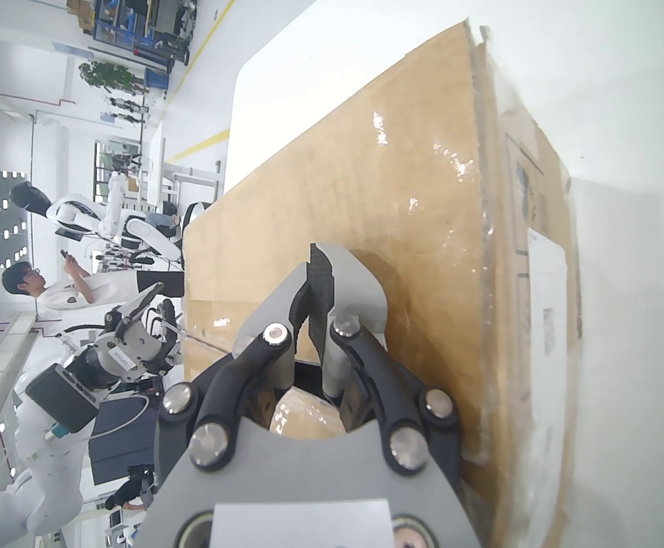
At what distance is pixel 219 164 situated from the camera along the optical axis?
2500mm

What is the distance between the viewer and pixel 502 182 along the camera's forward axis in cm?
9.0

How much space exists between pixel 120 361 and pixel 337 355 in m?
0.366

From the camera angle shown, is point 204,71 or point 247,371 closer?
point 247,371

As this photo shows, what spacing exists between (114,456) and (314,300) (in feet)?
17.028

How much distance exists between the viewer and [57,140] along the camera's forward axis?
5204 millimetres

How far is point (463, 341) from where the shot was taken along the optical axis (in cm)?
9.8

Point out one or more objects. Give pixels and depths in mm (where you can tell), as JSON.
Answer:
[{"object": "white label", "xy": [547, 314]}, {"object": "box", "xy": [404, 203], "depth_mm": 117}]

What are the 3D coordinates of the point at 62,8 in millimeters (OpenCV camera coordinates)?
(-5004, -4917, 3727)

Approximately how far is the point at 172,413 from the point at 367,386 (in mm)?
55

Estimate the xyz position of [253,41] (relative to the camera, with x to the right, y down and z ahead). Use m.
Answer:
(-0.638, -1.892, 1.951)

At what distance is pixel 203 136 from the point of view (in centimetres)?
299.3

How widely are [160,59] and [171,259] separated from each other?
497.6 cm

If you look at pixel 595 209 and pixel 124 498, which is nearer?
pixel 595 209

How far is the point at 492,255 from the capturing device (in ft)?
0.299

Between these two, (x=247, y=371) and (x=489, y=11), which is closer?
(x=247, y=371)

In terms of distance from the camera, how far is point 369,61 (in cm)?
28.6

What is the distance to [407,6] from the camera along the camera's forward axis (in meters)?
0.242
